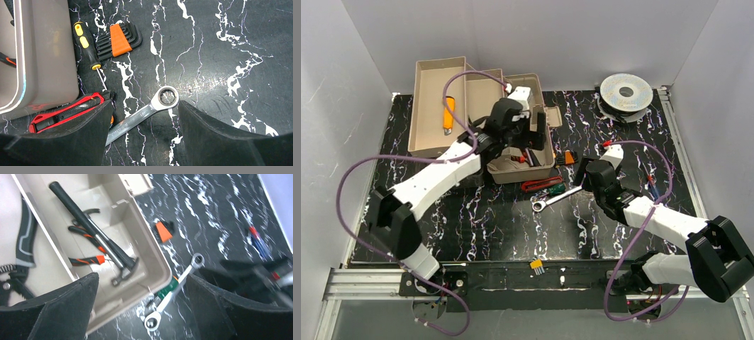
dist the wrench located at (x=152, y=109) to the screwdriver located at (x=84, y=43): 5.8 inches
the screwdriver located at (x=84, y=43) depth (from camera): 9.3 inches
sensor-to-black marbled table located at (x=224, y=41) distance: 8.3 inches
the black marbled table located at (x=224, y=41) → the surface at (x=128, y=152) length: 8.3 inches
